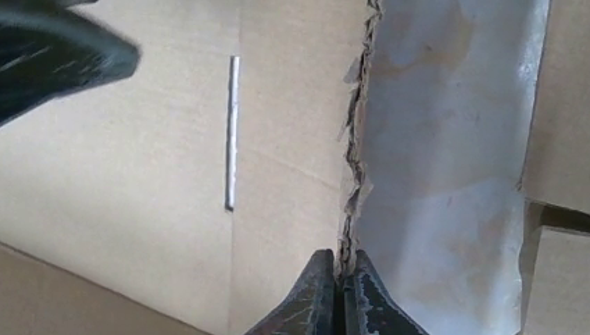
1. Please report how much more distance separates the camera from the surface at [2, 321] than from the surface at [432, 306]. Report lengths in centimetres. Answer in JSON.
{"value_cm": 6.8}
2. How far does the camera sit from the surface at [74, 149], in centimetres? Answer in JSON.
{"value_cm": 28.0}
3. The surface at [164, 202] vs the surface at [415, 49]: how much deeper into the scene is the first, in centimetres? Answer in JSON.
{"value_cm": 7.4}
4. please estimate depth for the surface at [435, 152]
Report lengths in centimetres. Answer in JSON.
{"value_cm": 18.8}
